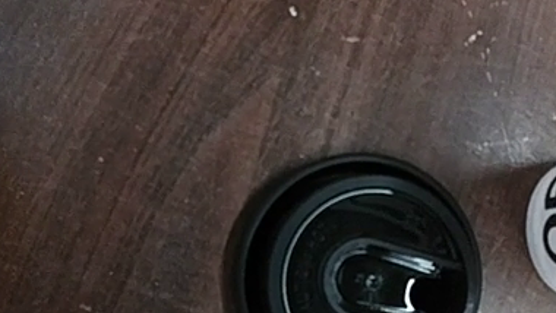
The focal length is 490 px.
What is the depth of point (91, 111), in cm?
15.8
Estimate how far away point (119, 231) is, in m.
0.158
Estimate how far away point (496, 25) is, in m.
0.197
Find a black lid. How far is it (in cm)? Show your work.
Position in the image: (359, 271)
Edges: (237, 279), (480, 279)
Size in pixels = 480 − 237 = 243 px
Real size ≈ 8.2 cm
Distance from the camera = focal length × real size ÷ size in pixels = 490 × 8.2 ÷ 243 = 16.5 cm
